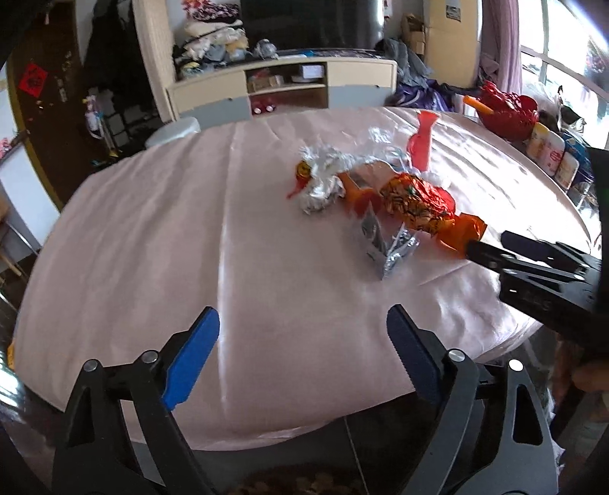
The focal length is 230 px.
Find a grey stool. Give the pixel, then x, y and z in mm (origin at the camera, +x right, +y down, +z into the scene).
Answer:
(173, 131), at (-683, -592, 978)

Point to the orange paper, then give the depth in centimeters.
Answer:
(462,232), 17.5 centimeters

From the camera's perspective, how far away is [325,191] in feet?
0.645

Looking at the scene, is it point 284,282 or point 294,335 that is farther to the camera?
point 284,282

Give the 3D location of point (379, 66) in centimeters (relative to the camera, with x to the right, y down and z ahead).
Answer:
(48.5, -116.3, 113.7)

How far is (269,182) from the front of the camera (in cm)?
27.3

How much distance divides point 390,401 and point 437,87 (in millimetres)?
1923

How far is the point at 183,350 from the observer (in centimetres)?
7.3

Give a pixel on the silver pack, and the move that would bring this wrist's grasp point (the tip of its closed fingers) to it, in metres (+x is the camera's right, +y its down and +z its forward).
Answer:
(392, 248), offset (0.064, -0.033, 0.032)

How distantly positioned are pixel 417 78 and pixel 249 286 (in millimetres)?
1823

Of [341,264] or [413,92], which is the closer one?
[341,264]

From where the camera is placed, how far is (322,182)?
0.648 feet

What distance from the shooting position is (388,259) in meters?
0.163

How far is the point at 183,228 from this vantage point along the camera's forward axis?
0.228m

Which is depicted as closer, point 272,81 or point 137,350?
point 137,350

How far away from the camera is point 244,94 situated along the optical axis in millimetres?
1198

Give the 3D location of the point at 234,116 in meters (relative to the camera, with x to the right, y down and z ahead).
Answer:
(-0.449, -0.817, 1.284)

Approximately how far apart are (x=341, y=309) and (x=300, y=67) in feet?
5.101

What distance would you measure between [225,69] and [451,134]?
1.352m

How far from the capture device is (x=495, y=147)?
0.349 meters
